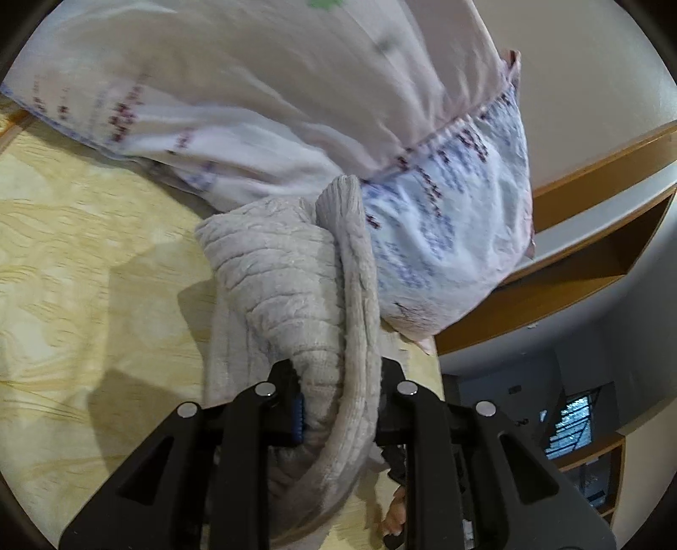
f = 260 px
Input: Along the viewing direction, how far away is the surface at x=292, y=424 in cm?
Output: 6.8
Input: From where the camera is, is the surface at x=548, y=272 the more distant one compared to the surface at x=446, y=105? True or false?
Output: True
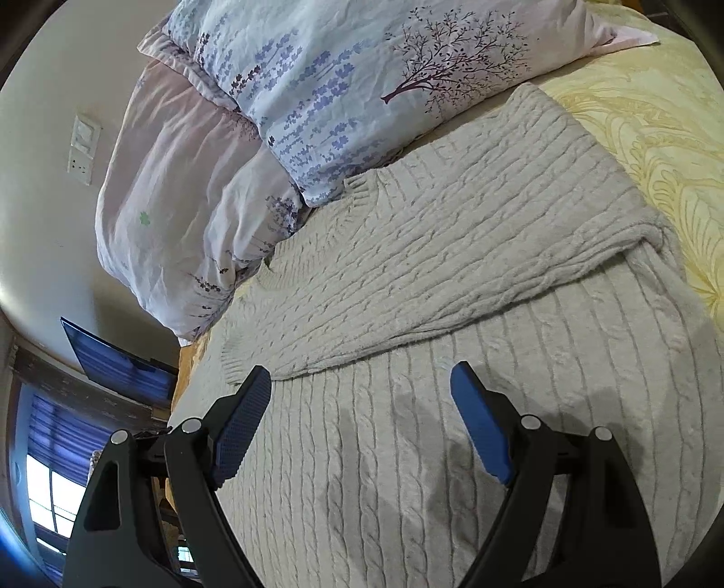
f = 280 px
Input: Along the viewing direction, how far away is the surface at x=451, y=246 in cm?
Output: 15.8
Input: From where the camera is, is the surface at x=187, y=307 the more distant one compared to the surface at x=380, y=306? True or false?
Output: True
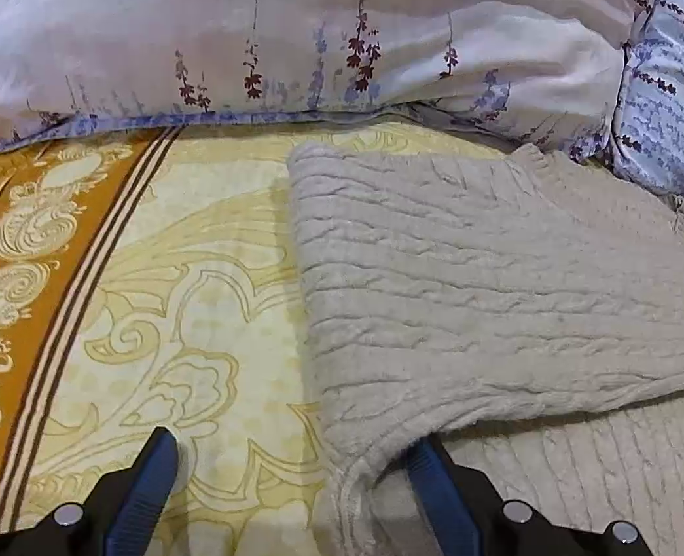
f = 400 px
Input: Along the viewing direction, how far away is the surface at x=442, y=192 in cm?
Output: 20.4
Input: From where the camera is, is the surface at x=60, y=245 the more distant one compared to the surface at x=442, y=412? True or false?
Output: True
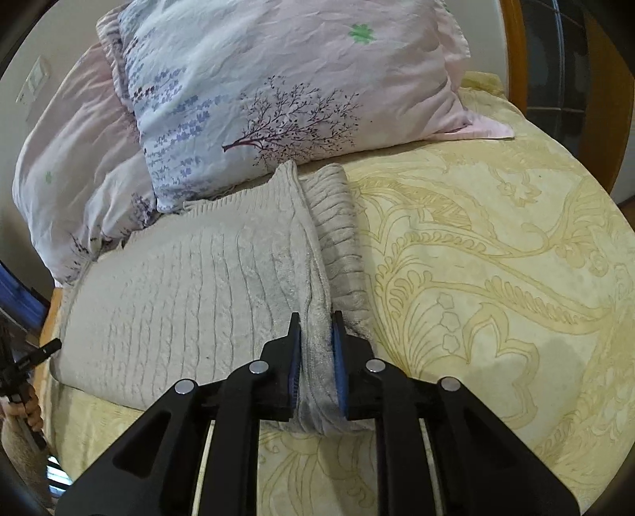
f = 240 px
Input: Along the viewing direction, how far away is the surface at x=397, y=395 in cm?
Output: 6.3
Input: From where the camera is, is the surface at x=477, y=154 the more distant one compared to the surface at x=179, y=349? True or false?
Output: True
